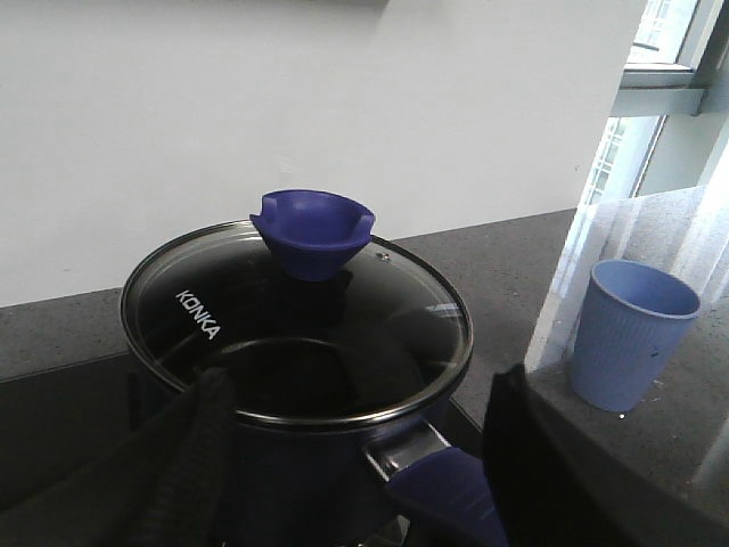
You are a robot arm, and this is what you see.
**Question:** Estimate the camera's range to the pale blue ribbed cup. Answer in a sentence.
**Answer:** The pale blue ribbed cup sits 42.0 centimetres from the camera.

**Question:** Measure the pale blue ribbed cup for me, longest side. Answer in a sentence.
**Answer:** Judging from the image, the pale blue ribbed cup is about 12.2 centimetres long.

